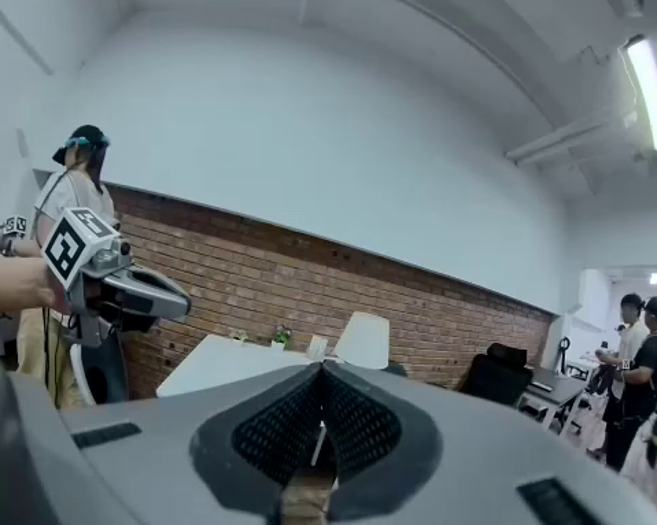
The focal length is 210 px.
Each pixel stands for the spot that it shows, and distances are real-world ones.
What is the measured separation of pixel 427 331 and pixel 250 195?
1454mm

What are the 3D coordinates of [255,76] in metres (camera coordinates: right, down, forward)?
(-0.441, -1.134, 0.959)

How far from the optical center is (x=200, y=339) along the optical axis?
102.8cm

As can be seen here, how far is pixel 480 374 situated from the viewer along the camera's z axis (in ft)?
4.49

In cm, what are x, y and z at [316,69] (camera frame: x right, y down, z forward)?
(-7.7, -125.2, 104.2)

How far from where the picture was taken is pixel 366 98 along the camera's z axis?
1128 mm

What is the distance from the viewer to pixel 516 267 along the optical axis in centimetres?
149.1

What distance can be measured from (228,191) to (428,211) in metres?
1.18

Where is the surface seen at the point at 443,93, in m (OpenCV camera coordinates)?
(0.961, -1.395, 1.297)

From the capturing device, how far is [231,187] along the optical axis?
3.121 ft

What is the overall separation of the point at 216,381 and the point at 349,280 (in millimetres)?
868

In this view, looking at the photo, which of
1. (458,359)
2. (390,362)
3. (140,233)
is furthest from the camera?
(458,359)

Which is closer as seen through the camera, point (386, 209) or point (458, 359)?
point (386, 209)

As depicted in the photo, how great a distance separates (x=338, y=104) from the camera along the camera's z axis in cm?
108.1

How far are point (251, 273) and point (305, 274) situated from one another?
30.1cm

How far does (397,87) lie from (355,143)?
662mm

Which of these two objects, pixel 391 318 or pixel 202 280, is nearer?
pixel 202 280

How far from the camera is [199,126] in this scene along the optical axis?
90.0cm

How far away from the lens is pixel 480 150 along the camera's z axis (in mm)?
1391

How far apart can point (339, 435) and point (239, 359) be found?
968mm

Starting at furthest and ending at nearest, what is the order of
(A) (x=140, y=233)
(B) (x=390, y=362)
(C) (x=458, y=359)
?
(C) (x=458, y=359)
(B) (x=390, y=362)
(A) (x=140, y=233)

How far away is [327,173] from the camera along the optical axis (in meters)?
1.07

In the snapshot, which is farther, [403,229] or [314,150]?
[403,229]
